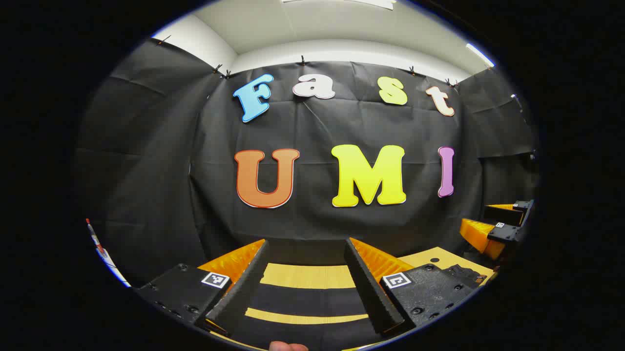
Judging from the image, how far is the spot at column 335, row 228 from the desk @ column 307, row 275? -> 10.4 inches
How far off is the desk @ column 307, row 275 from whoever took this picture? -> 20.8 inches
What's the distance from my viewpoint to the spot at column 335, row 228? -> 25.1 inches
